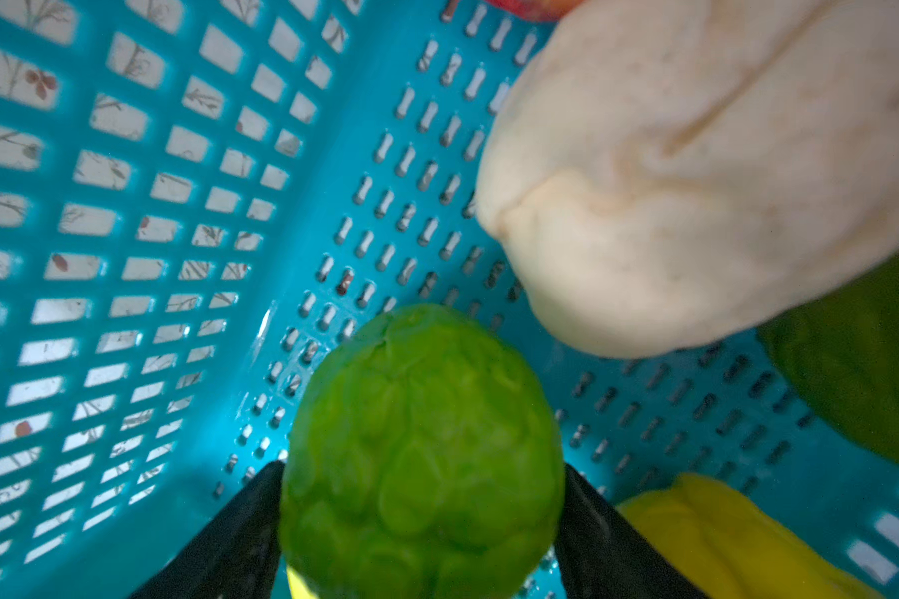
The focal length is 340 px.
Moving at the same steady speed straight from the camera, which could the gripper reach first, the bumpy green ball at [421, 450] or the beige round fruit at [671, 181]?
the beige round fruit

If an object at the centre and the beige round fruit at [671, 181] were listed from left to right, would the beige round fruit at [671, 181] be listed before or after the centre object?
after

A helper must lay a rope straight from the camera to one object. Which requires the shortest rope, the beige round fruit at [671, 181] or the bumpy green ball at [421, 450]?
the beige round fruit

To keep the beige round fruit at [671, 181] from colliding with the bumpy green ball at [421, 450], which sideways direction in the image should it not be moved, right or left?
left

